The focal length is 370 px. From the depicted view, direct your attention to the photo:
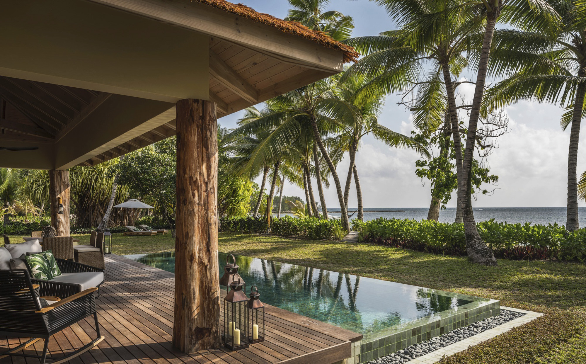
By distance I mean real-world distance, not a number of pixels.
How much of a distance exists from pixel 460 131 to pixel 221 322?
29.8ft

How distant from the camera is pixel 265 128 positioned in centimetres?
1455

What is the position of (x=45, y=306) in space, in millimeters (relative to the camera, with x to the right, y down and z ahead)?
(-2075, 1048, 3082)

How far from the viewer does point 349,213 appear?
72.9 meters

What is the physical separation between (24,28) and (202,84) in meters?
1.26

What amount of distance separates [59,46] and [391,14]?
9200 mm

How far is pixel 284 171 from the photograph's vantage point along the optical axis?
22.4 meters

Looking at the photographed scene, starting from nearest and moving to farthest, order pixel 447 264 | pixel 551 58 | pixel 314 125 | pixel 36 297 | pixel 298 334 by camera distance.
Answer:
1. pixel 36 297
2. pixel 298 334
3. pixel 447 264
4. pixel 551 58
5. pixel 314 125

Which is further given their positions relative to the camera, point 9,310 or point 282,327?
point 282,327

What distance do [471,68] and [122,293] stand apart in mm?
10099

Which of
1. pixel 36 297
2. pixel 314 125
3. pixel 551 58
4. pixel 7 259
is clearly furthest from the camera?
pixel 314 125

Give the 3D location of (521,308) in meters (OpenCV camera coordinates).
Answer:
(3.14, 1.74, 5.06)

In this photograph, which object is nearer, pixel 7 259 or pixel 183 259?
pixel 183 259

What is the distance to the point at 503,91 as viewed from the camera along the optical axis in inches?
387

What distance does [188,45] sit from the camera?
3168 millimetres

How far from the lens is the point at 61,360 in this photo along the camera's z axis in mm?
2842

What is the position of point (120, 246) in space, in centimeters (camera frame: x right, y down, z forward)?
(-605, 225, 1291)

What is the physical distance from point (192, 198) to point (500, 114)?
935 centimetres

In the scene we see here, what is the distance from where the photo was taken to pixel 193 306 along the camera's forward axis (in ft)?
9.78

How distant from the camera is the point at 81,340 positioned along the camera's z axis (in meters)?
3.30

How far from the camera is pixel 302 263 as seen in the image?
348 inches

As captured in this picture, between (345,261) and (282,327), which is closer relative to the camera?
(282,327)

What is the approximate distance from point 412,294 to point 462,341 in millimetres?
1431
